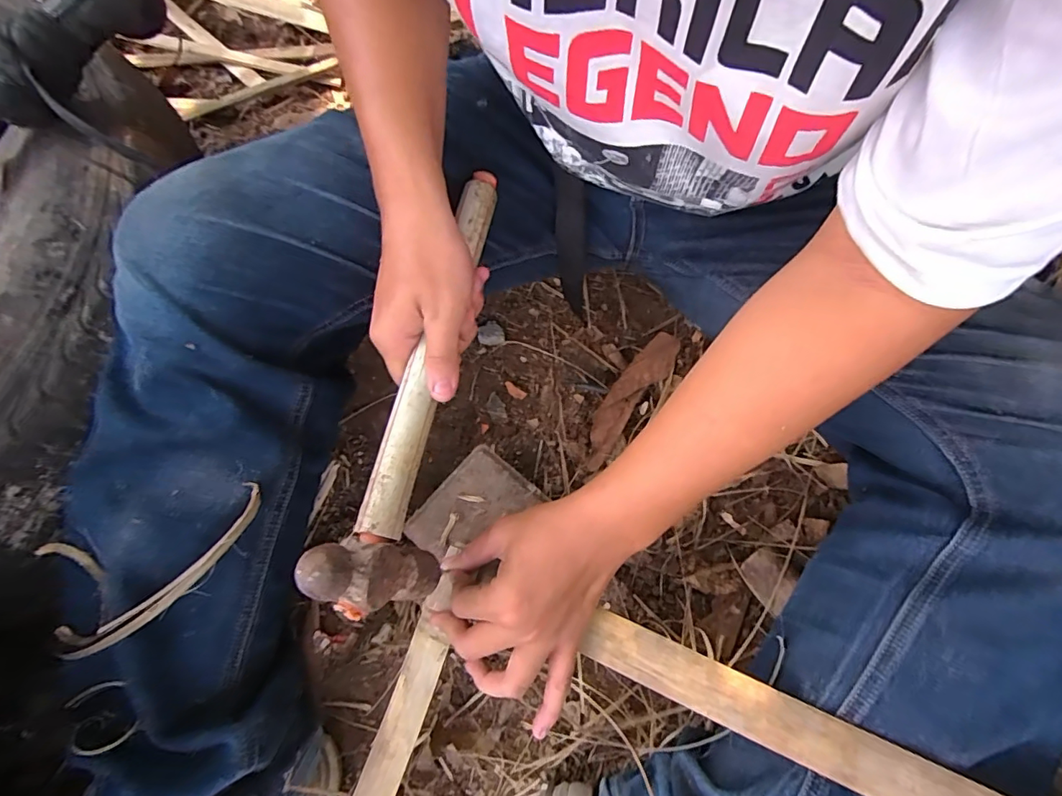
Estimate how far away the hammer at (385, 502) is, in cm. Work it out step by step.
Edges: (495, 181), (307, 598)
True size parallel to the image plane ≈ 28.8 cm
Size in pixels = √((495 − 307)² + (598 − 181)²) = 457 px
Focal length ≈ 500 px
Depth = focal length × true size / size in pixels = 500 × 28.8 / 457 = 31.5 cm
